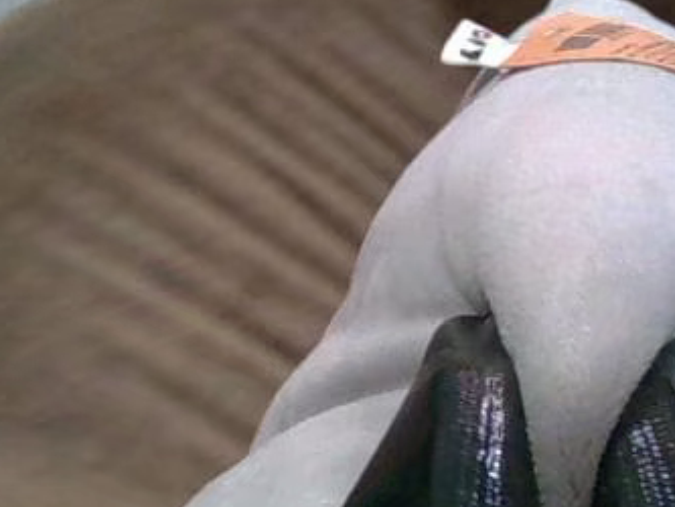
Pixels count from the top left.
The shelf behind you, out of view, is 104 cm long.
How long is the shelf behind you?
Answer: The shelf behind you is 104 cm long.
Compare the spot at pixel (114, 301) with the spot at pixel (258, 53): which one is closer to the camera?
Answer: spot at pixel (114, 301)
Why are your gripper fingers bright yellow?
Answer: Your gripper fingers aren't yellow; they're black and shiny.
Camera-to-spot at pixel (185, 207) range in cm?
Answer: 45.1
what is distance of the orange tag near (607, 43) to the camera
[cm]
Answer: 12.8
Of the spot at pixel (155, 357) and the spot at pixel (19, 15), which lies nearer to the camera?
Answer: spot at pixel (155, 357)
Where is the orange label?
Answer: on the pale grey soft object
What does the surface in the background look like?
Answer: brown, with blurry stripes
